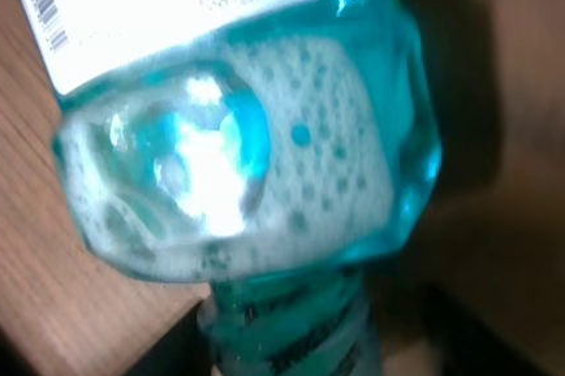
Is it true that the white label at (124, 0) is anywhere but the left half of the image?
no
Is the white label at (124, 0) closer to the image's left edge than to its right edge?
yes
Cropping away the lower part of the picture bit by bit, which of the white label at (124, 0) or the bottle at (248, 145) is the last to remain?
the white label
